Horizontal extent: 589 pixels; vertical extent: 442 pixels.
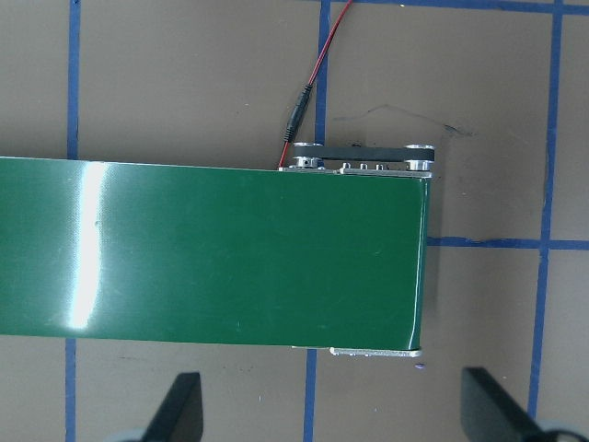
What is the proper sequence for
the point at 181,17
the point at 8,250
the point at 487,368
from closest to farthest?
1. the point at 8,250
2. the point at 181,17
3. the point at 487,368

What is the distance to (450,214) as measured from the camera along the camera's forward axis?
43.8 cm

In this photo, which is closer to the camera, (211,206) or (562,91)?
(211,206)

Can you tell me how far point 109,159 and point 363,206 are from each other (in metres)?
0.253

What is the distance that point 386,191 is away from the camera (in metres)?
0.365

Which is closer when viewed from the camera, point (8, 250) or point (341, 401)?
point (8, 250)

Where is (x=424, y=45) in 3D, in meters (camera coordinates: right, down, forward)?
(0.127, -0.175, 0.426)

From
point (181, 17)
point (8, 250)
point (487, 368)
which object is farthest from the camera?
point (487, 368)

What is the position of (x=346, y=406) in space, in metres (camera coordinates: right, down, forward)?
(0.051, 0.195, 0.447)

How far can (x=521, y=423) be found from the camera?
0.110 metres

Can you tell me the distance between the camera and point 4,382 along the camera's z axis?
0.431m

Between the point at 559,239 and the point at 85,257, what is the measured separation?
1.518ft

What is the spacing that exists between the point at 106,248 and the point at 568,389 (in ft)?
1.608

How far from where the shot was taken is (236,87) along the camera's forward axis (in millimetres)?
421

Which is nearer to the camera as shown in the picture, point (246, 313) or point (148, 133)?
point (246, 313)

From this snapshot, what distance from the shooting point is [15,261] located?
0.363m

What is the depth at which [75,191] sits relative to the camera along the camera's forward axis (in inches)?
14.17

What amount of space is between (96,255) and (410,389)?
33.8 centimetres

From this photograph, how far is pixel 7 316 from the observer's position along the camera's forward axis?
14.35 inches

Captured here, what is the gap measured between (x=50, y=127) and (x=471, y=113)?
1.379 feet

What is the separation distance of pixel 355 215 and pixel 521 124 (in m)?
0.214

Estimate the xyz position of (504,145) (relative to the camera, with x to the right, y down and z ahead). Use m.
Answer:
(0.212, -0.076, 0.436)

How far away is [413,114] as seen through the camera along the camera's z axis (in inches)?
16.93
